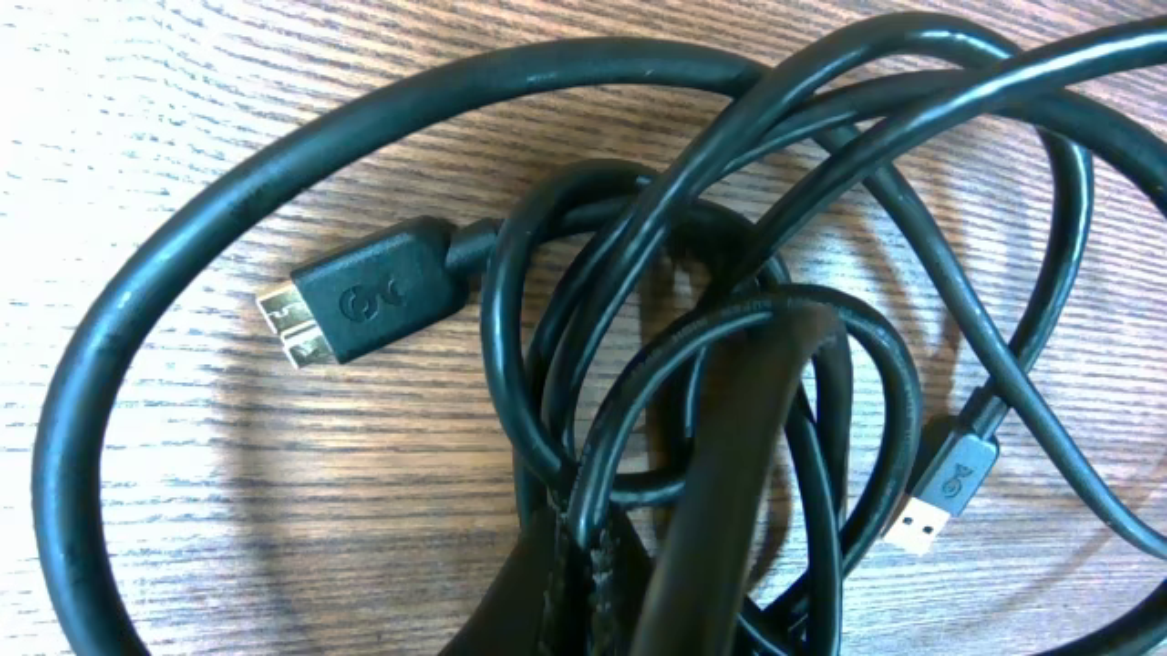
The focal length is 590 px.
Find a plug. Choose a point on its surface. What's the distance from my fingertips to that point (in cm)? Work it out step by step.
Where the fingertips would meet: at (579, 539), depth ≈ 9.5 cm
Plug: at (383, 288), depth ≈ 8.4 cm
Forward = object depth - fingertip depth = 8.4 - 9.5 = -1.1 cm
Right of the fingertips ≈ -2.8 cm
Down from the fingertips ≈ -4.0 cm
Total distance = √(forward² + right² + down²) = √((-1.1)² + (-2.8)² + (-4.0)²) = 5.0 cm
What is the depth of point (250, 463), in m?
0.089
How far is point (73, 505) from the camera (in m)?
0.067
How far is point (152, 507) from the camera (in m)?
0.086
